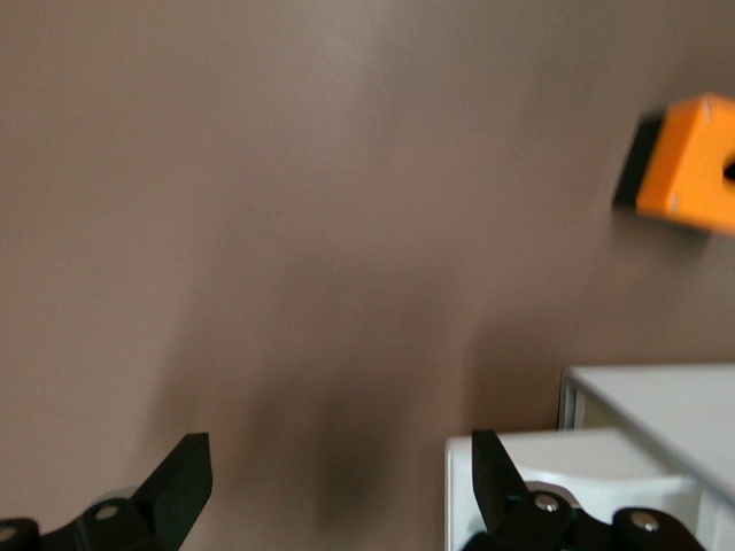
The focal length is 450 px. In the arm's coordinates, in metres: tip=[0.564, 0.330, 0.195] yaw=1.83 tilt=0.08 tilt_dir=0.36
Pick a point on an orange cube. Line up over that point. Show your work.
Orange cube: at (688, 160)
Spot straight below the gripper: (352, 303)
Error right in the image ≈ 0.218 m
Error up in the image ≈ 0.107 m
Image right, in the arm's axes = (cos(yaw), sin(yaw)) = (cos(1.83), sin(1.83)) = (-0.256, 0.967)
Image up, in the arm's axes = (-sin(yaw), cos(yaw)) = (-0.967, -0.256)
Move = error right · image right + error up · image up = 0.218 · (-0.256, 0.967) + 0.107 · (-0.967, -0.256) = (-0.159, 0.183) m
Target = tip + move = (0.564, 0.330) + (-0.159, 0.183) = (0.405, 0.513) m
Length of the move = √((-0.159)² + 0.183²) = 0.242 m
Lined up before the move (within 0.02 m)? 0.242 ≥ 0.02, so no
